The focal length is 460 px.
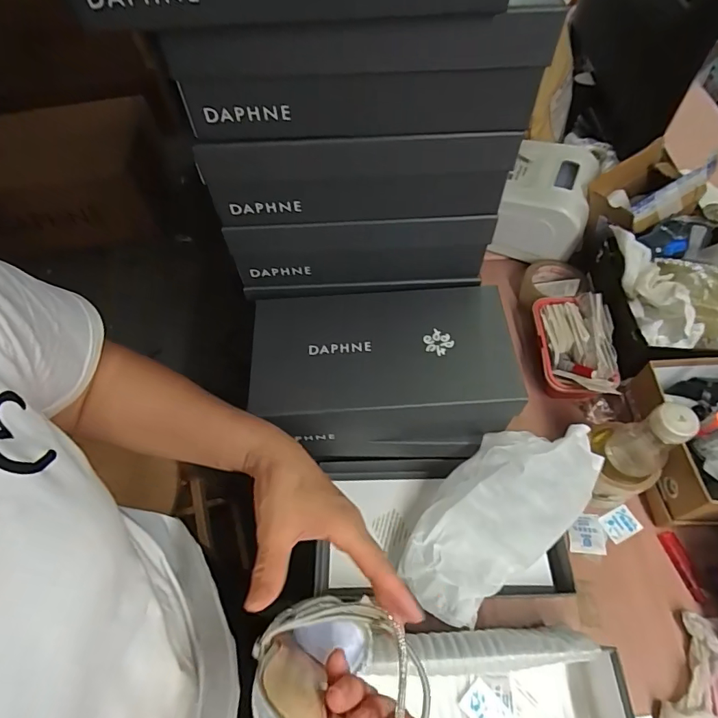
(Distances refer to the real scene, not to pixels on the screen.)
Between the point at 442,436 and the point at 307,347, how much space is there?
195 mm

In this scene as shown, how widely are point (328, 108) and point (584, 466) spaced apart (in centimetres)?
44.8

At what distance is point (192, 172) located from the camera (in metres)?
1.80

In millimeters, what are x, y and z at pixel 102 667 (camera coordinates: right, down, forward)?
(-143, 172, 257)

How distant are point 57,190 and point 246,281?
57.70 inches

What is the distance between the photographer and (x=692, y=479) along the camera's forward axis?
545 millimetres

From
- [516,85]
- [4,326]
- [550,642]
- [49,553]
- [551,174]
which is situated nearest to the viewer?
[49,553]

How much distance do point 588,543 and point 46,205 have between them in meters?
1.84

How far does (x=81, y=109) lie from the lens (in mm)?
1727

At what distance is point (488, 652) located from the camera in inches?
17.80

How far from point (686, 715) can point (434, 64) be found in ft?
2.17

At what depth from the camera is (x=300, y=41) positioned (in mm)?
337

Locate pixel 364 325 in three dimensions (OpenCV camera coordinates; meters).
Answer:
(0.007, -0.039, 0.540)

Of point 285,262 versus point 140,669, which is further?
point 285,262

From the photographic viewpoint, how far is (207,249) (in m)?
1.79

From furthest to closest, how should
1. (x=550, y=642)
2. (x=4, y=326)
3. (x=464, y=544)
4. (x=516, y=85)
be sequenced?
(x=464, y=544)
(x=550, y=642)
(x=516, y=85)
(x=4, y=326)

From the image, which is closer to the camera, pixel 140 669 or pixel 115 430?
pixel 140 669

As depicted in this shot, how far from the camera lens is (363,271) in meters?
0.56

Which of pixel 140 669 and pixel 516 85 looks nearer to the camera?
pixel 140 669

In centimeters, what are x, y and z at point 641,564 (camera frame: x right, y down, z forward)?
(35.0, 25.5, 57.3)

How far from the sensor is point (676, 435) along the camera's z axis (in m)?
0.47

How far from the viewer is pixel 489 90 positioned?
380 mm

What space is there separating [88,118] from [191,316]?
83.0cm
